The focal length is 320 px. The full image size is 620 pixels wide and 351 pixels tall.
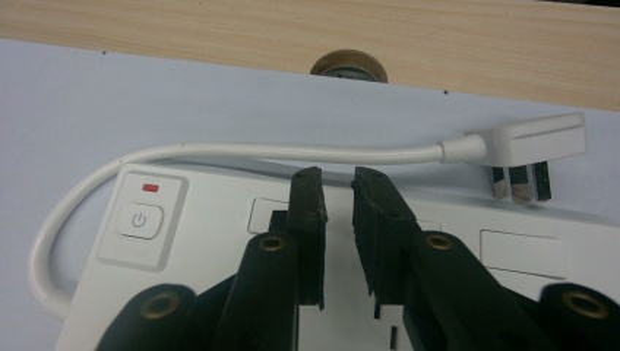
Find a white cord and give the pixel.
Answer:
(220, 152)

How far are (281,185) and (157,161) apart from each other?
0.238 ft

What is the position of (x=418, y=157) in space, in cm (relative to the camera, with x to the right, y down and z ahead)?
(4.6, -0.7, 13.4)

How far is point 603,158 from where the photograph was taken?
0.151 meters

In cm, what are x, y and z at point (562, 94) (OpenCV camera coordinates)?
(15.2, -4.8, 19.0)

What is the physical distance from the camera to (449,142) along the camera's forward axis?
0.134 meters

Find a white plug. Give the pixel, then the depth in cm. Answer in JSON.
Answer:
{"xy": [530, 146], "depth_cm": 11.9}

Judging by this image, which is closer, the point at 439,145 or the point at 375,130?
the point at 439,145

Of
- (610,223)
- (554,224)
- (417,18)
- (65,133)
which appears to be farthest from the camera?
(417,18)

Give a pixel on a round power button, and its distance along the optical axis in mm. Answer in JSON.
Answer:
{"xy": [139, 220], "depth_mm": 126}

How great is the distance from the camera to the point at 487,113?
6.35 inches

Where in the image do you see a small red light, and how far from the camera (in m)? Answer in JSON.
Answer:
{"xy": [149, 189], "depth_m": 0.130}

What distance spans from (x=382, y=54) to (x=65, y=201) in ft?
0.643

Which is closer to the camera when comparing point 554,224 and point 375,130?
point 554,224

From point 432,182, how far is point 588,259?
0.206ft

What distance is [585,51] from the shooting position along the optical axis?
0.198 metres

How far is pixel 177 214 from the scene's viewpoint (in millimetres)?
127

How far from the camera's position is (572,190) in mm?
146

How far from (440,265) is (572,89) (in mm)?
196

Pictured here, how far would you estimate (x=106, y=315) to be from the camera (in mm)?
117

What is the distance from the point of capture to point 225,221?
4.94 inches
